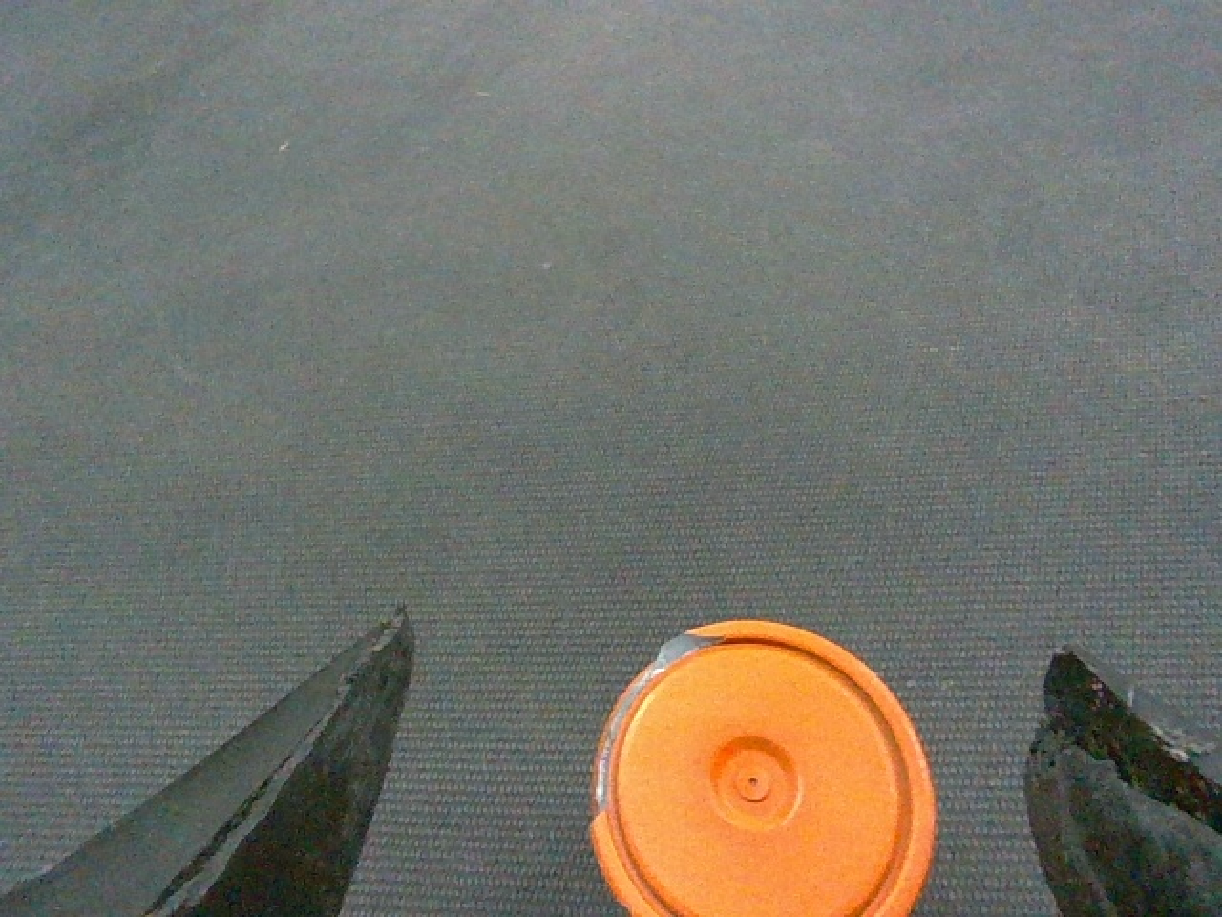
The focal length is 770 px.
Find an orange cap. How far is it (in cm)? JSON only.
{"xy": [766, 784], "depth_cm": 9.9}
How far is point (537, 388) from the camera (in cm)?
25.9
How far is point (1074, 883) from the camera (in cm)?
8.7
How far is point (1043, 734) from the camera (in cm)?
9.5
